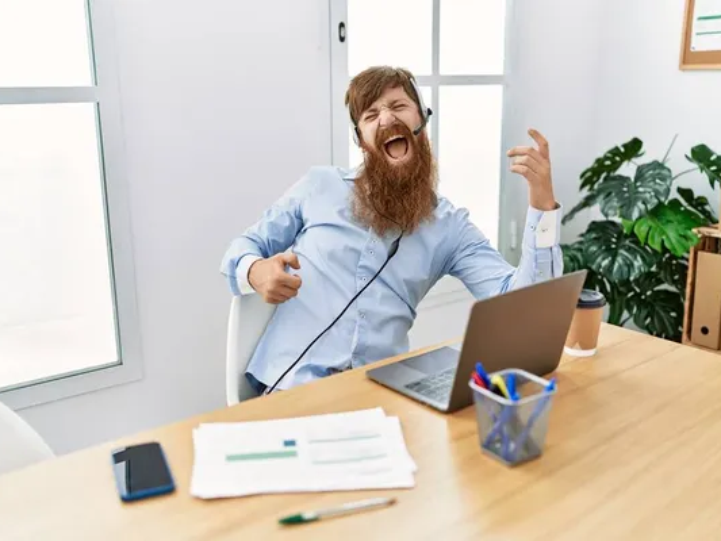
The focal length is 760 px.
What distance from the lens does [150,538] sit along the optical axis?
90 centimetres

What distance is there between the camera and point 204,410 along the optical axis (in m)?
2.53

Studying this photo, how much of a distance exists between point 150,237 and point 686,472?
171cm

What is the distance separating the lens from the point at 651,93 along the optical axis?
11.0 ft

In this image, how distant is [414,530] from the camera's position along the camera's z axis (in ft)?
3.00

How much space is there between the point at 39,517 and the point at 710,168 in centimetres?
269

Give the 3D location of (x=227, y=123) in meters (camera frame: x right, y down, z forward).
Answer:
(-0.42, -0.46, 2.41)

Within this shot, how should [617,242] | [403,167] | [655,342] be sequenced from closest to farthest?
[655,342] → [403,167] → [617,242]

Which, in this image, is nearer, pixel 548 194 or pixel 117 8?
pixel 548 194

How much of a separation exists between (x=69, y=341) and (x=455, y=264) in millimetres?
1209

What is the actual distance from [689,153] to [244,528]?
2913mm

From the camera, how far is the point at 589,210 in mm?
3653

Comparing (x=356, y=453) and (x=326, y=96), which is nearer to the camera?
(x=356, y=453)

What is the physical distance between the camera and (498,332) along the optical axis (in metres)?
1.19

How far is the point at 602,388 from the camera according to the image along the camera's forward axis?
135cm

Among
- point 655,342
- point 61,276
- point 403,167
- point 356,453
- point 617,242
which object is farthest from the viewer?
point 617,242

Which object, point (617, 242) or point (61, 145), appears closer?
point (61, 145)

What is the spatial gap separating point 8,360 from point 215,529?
1529 mm

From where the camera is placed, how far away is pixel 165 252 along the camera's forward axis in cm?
236

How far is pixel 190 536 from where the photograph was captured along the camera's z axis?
2.97 ft

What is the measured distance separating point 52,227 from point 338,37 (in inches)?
44.9

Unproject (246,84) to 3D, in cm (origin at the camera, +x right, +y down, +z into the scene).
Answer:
(-36, -59, 243)

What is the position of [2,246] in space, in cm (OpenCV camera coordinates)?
(-100, -7, 214)
